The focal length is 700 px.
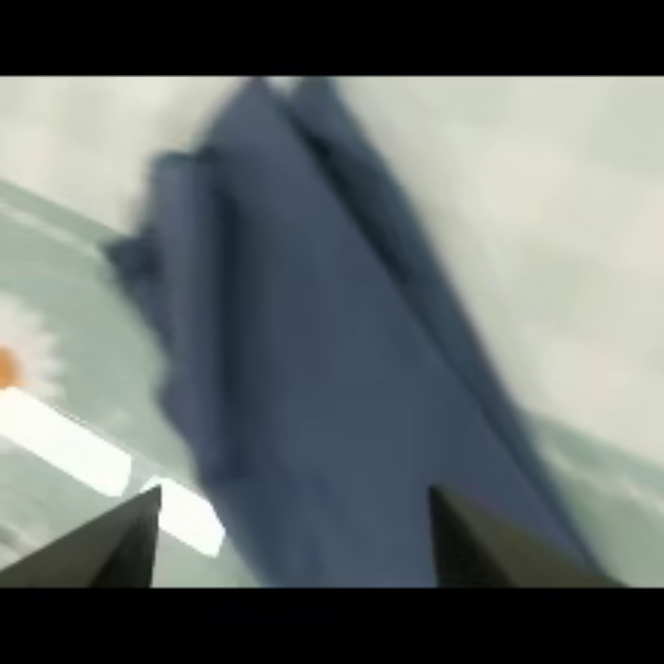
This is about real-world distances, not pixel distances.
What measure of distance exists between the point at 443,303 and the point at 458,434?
0.069 metres

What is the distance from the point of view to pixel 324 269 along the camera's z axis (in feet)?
1.280

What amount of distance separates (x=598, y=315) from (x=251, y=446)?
0.697ft

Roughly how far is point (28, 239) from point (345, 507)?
0.965ft

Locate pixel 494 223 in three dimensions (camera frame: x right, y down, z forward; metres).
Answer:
(0.078, -0.052, 0.344)

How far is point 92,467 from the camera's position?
1.628ft

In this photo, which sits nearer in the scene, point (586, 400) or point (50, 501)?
point (586, 400)

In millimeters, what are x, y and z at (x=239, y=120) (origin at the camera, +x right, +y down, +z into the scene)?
(-53, -119, 399)

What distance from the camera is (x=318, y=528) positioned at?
0.417 meters

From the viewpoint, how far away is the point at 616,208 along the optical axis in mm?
320

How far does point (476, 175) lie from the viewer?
34.5 centimetres

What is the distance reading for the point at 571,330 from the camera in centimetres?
33.6

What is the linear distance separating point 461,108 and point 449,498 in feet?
0.734

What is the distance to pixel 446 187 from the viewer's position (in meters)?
0.353

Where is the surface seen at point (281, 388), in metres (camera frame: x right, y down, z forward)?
(-0.030, 0.034, 0.415)

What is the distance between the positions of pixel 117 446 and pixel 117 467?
1.6 cm

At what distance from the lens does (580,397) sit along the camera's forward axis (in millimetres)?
339

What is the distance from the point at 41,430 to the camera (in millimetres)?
514

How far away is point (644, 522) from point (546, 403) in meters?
0.069

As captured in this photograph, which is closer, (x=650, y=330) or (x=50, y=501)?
(x=650, y=330)
